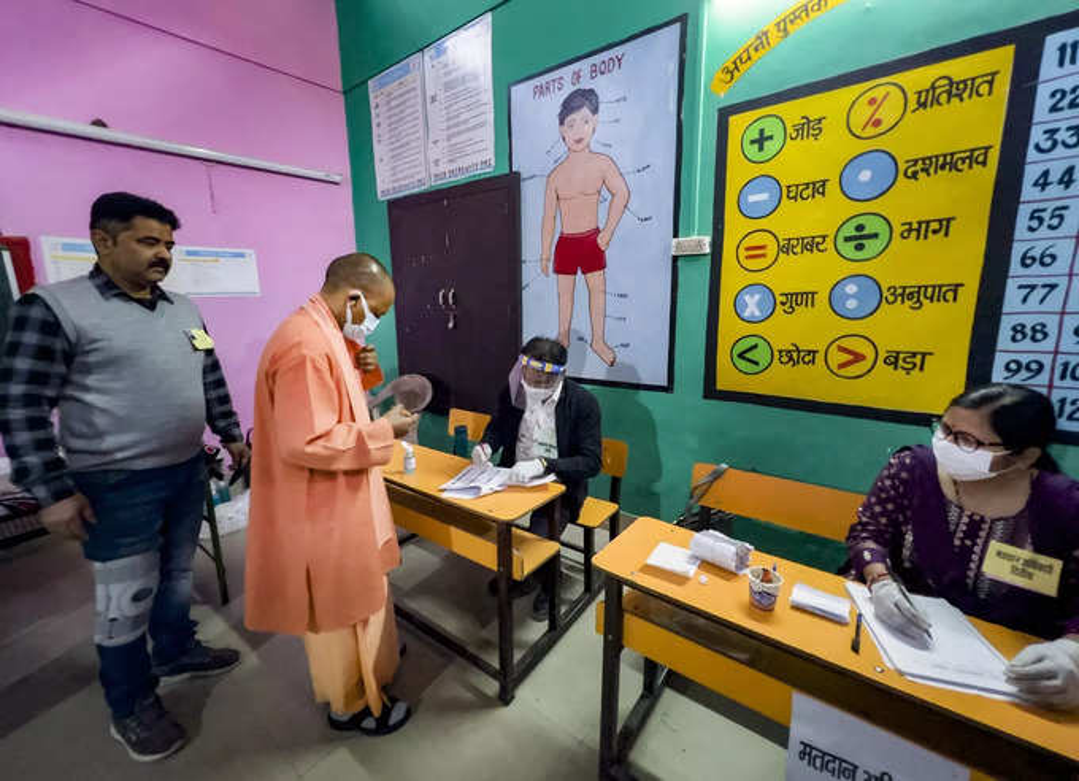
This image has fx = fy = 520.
From end to end, how long is the eyeglasses near column 962, row 437, in centimetres?
Answer: close to 14.8 centimetres
Width across the black sandal near column 373, row 723, please. I need it in centimetres.
Answer: 10.3 centimetres or so.
how wide the black shoe near column 199, row 664 is, in centimetres?
Answer: It's about 9.6 centimetres across.
Pick the farther one: the eyeglasses near column 962, row 437 or the black sandal near column 373, row 723.
Answer: The black sandal is the farther one.
How long is the id badge on lanyard near column 1022, row 569 please, in centimetres?
Answer: I'd guess 13.6 centimetres.
Find the distance between the document on desk near column 943, row 651 and the camera. I need it in centimetres.
Answer: The camera is 86.1 centimetres from the document on desk near column 943, row 651.
Now determine: the id badge on lanyard near column 1022, row 569 or the black shoe near column 199, row 664, which is farther from the camera?
Answer: The black shoe, it's more distant.
